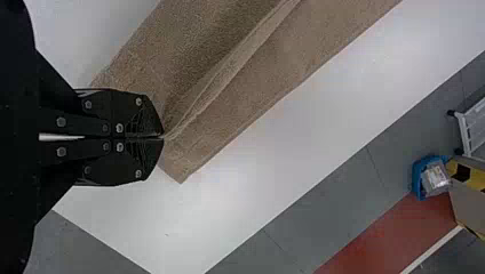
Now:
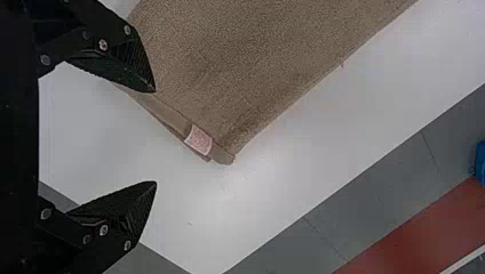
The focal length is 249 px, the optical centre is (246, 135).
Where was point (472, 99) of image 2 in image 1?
[407, 125]
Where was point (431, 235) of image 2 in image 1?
[380, 247]
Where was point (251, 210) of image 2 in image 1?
[218, 221]
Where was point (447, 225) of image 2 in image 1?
[392, 236]
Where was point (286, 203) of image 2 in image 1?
[249, 215]
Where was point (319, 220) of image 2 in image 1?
[280, 236]
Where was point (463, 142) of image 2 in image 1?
[402, 161]
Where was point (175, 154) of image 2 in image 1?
[156, 173]
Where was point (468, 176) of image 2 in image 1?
[408, 192]
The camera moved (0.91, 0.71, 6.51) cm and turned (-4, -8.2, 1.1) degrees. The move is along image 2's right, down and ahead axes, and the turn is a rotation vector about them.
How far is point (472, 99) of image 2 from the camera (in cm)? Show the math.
Same point in image 1: (407, 125)
Lens distortion: small
Corrected for the turn = (407, 125) rotated by (4, 8.2, -1.1) degrees = (464, 101)
Parallax in x = 464 - 472 = -8 px, too small to triangulate
Depth ≈ 136.0 cm
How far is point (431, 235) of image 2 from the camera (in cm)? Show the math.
Same point in image 1: (380, 247)
Lens distortion: small
Corrected for the turn = (380, 247) rotated by (4, 8.2, -1.1) degrees = (427, 233)
Parallax in x = 427 - 431 = -4 px, too small to triangulate
Depth ≈ 186.7 cm
